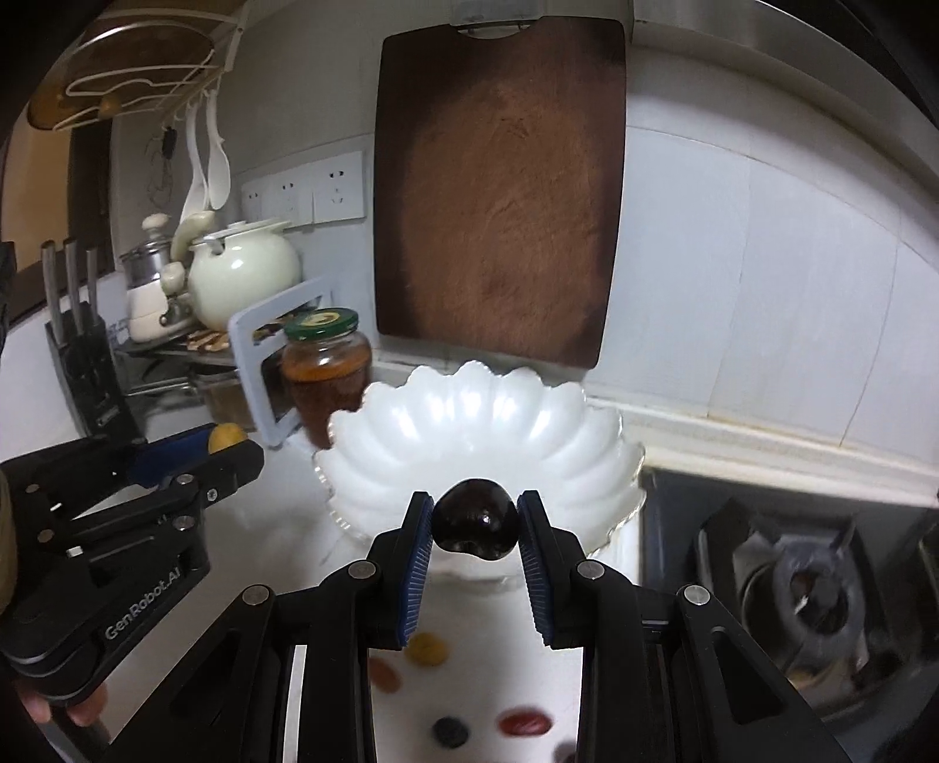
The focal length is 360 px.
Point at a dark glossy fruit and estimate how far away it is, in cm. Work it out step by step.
Position in the image: (474, 517)
Edges: (468, 553), (486, 479)
Size in the image = sqrt((486 - 468)^2 + (553 - 479)^2) = 76 px
Physical size: about 2.5 cm
Distance = focal length * physical size / size in the image = 360 * 2.5 / 76 = 11.8 cm
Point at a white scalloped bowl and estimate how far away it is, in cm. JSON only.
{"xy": [432, 433], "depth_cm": 39.9}
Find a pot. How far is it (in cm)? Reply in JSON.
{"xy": [246, 263], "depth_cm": 33.4}
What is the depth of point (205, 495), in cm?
10.3
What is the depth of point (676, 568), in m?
0.254
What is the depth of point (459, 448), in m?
0.393
